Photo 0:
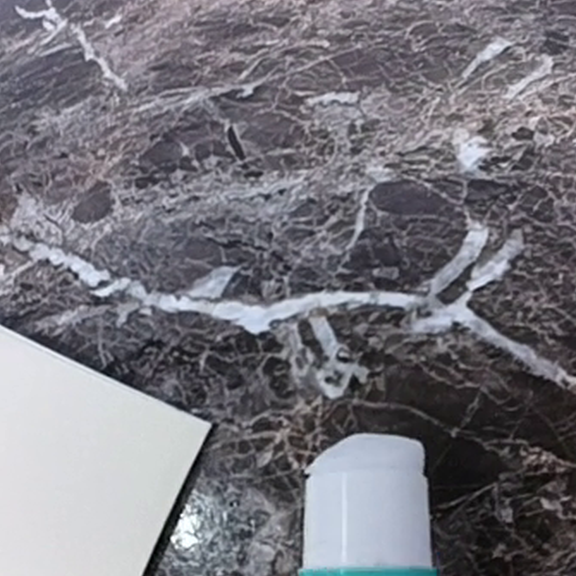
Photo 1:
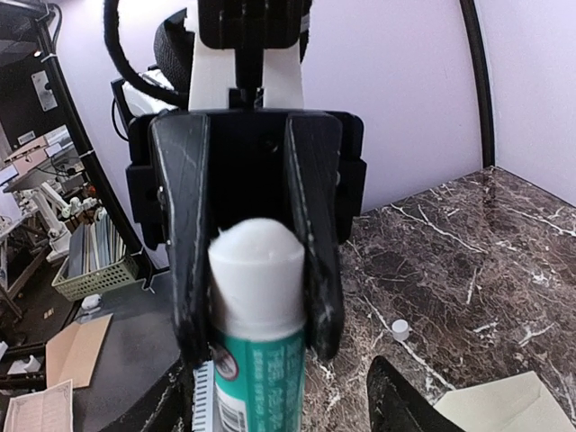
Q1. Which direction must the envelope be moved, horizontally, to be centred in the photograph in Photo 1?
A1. left

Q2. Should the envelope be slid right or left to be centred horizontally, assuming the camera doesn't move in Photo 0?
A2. right

